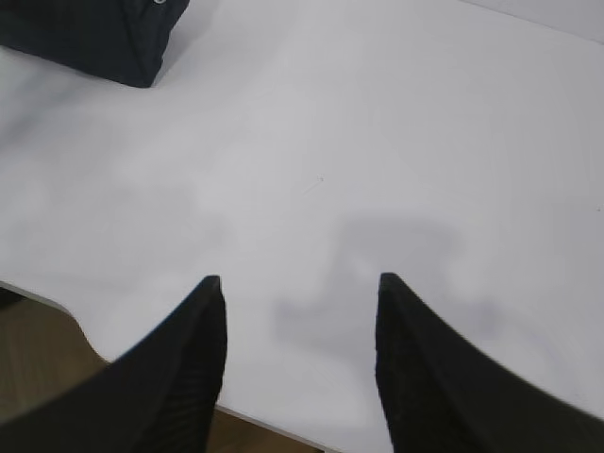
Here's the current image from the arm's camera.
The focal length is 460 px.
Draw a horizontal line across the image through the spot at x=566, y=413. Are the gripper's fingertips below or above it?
Above.
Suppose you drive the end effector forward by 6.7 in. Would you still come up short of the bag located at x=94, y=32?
Yes.
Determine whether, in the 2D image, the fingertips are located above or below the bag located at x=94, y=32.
Below.
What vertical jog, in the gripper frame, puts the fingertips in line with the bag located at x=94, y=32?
1.8 in up.
